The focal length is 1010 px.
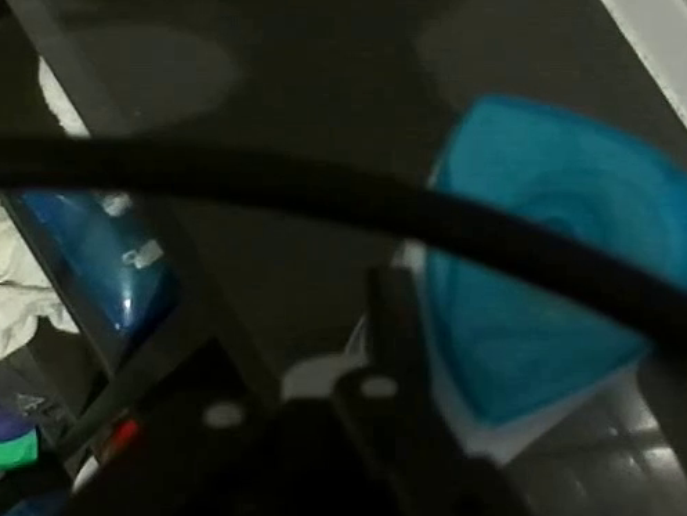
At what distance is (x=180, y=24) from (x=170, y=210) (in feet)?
0.23

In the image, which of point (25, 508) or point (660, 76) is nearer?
point (660, 76)

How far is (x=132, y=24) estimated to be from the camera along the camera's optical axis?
36.2 cm

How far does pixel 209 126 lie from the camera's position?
360mm

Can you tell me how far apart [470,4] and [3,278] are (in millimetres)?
538

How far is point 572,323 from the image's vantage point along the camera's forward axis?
15.0 cm

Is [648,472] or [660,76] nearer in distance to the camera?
[648,472]

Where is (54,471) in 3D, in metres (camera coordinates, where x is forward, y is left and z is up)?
(1.171, 0.331, -0.243)

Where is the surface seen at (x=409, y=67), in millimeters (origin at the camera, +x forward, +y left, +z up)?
(394, -26, 75)

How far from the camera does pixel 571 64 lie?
0.42 metres

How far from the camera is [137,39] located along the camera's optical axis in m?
0.36

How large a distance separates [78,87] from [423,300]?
24.5cm

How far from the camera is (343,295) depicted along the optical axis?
0.36 meters

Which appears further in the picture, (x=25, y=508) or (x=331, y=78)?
(x=25, y=508)

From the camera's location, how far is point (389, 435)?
114 mm

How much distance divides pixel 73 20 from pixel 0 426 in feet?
2.89

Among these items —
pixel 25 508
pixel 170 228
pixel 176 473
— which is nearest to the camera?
pixel 176 473

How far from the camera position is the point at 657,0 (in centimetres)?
40.6

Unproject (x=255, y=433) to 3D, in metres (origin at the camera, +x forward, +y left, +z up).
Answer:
(0.115, 0.010, -0.020)

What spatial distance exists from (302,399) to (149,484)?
0.03 m

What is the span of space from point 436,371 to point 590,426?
0.785ft

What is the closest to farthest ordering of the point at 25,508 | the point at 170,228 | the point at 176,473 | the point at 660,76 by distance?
1. the point at 176,473
2. the point at 170,228
3. the point at 660,76
4. the point at 25,508

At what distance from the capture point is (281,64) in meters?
0.38
